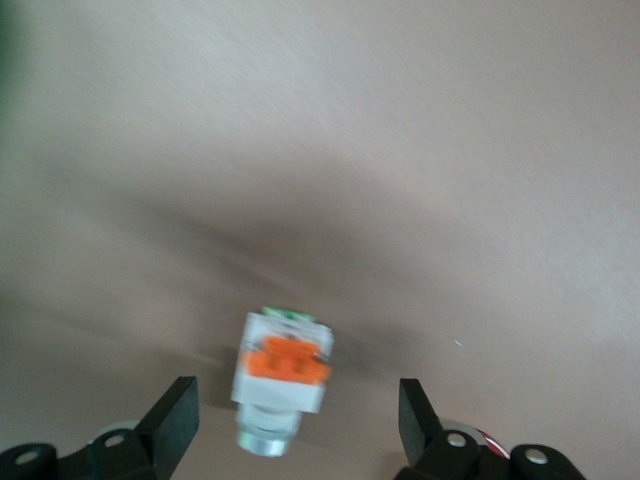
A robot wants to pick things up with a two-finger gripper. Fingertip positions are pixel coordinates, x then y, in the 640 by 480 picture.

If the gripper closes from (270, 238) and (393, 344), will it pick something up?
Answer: No

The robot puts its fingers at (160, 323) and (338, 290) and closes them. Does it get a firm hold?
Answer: No

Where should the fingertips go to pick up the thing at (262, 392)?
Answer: [[215, 364], [333, 386]]

